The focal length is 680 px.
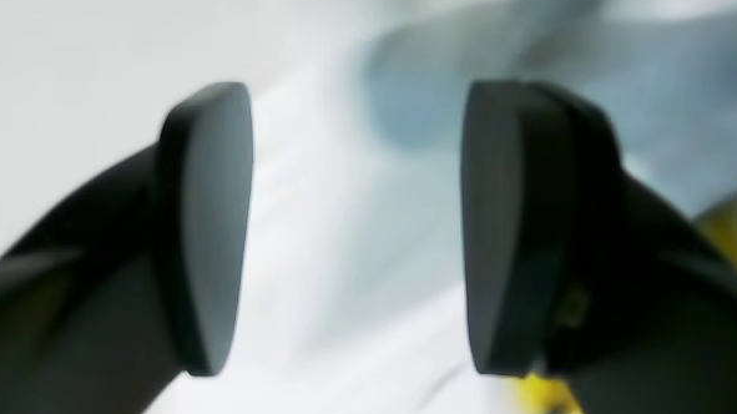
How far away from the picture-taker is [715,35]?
0.473 ft

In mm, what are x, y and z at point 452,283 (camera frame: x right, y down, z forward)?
(26, 23, 208)

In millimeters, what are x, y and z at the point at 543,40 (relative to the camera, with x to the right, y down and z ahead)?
(44, -42, 168)

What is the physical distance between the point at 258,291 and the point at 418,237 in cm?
8.2

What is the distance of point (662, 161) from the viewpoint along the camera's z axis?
15.8 cm

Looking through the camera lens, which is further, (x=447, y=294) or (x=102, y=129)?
(x=102, y=129)

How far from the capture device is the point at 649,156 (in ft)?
0.52

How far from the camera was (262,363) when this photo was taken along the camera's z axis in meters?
0.28

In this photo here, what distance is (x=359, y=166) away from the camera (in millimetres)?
216

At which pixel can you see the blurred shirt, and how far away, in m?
(695,8), 0.145 m

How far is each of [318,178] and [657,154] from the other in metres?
0.11

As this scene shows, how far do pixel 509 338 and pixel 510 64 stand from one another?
0.10 metres

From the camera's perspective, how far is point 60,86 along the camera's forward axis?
314 mm

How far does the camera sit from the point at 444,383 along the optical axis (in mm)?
222

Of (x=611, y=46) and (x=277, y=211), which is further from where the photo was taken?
(x=277, y=211)

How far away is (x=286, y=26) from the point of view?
219 mm

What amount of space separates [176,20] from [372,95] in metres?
0.09
